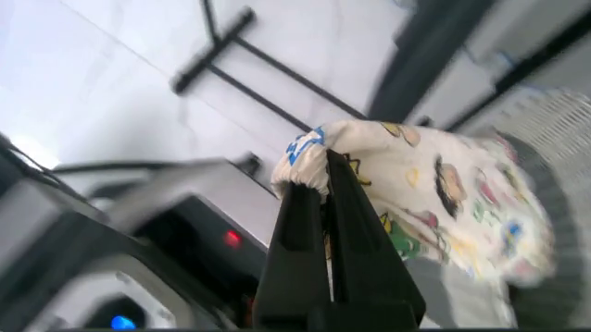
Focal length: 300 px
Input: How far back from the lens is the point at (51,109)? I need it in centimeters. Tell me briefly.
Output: Looks like 88.3cm.
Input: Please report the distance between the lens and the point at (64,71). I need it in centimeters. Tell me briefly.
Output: Roughly 92.6cm.
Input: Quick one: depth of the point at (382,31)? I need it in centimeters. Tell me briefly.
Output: Looks like 111.6cm.
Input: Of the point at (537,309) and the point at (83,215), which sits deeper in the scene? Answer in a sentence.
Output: The point at (537,309) is more distant.
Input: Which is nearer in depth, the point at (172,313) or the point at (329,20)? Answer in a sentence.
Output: It looks like the point at (172,313) is nearer.
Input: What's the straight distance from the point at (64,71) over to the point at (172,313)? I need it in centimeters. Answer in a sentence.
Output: The distance is about 97.5cm.
